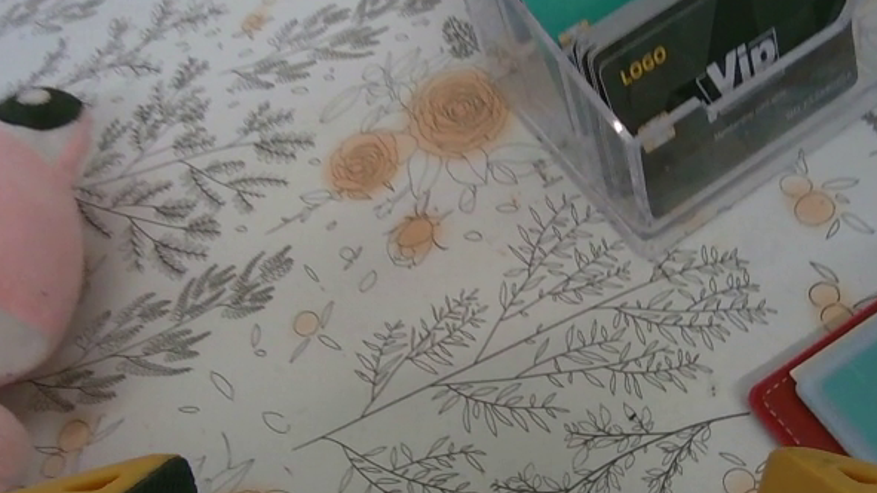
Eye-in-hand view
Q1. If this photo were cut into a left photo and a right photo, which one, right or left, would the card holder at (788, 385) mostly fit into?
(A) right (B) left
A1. A

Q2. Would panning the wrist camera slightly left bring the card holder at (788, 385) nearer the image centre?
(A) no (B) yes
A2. A

